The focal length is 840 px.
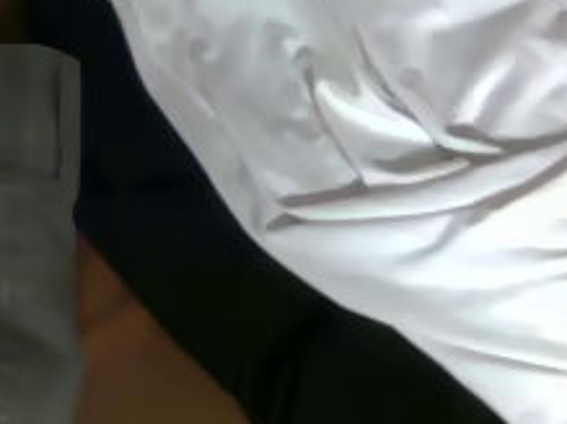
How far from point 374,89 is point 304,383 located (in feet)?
0.40

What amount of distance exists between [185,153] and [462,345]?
13.1cm

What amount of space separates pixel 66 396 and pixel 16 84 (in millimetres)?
124

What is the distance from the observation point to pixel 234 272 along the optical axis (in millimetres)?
325

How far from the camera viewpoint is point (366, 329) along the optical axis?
1.098 ft

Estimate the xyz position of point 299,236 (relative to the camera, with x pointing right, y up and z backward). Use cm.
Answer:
(0.5, -1.0, -32.7)

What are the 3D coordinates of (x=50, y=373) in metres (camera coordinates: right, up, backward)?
(-0.090, -0.062, -0.313)

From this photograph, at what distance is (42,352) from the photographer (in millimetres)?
312

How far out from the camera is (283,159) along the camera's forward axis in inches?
13.21

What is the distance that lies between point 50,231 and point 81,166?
2.8 centimetres

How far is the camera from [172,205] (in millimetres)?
322

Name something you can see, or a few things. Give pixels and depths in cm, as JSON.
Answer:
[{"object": "white garment", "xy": [428, 112], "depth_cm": 36.1}]

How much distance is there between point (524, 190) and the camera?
353mm

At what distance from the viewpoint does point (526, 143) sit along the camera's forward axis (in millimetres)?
371

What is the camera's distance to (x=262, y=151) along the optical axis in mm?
335
